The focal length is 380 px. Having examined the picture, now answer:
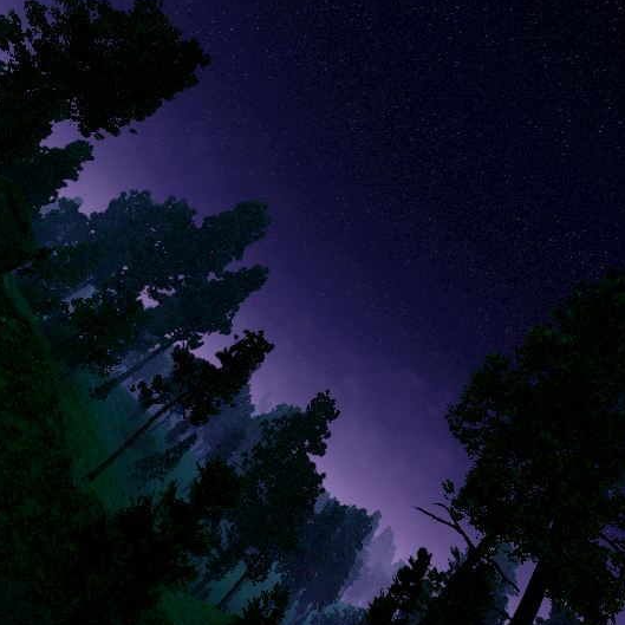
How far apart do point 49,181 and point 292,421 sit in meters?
64.6

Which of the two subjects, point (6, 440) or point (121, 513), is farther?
point (6, 440)

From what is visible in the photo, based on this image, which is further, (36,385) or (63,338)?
(63,338)

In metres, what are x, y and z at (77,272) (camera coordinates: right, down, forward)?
(-49.13, -8.40, 83.07)

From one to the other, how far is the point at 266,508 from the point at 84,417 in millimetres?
34872

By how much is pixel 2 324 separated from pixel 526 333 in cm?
2532

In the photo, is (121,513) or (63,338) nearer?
(121,513)

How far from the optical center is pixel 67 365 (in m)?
70.2

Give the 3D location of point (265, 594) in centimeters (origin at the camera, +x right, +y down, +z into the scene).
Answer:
(-263, 1633, 2186)

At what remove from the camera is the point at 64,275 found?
81602 mm

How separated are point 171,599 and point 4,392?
30373 millimetres

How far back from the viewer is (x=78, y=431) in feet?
149

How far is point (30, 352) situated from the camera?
1760cm

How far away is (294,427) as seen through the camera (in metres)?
76.5

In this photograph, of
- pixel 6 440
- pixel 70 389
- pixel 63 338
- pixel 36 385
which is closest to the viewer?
pixel 6 440

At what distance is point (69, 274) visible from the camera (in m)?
81.3

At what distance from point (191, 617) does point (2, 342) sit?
3526 centimetres

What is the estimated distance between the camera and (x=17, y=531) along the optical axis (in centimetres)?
1454

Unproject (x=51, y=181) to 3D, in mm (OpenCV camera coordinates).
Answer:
(-48481, -24497, 74262)

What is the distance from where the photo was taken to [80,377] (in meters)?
79.2

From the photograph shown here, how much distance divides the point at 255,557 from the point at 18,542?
192 ft

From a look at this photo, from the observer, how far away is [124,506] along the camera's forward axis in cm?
6250

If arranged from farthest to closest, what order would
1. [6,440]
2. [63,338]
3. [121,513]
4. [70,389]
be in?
[63,338] → [70,389] → [6,440] → [121,513]
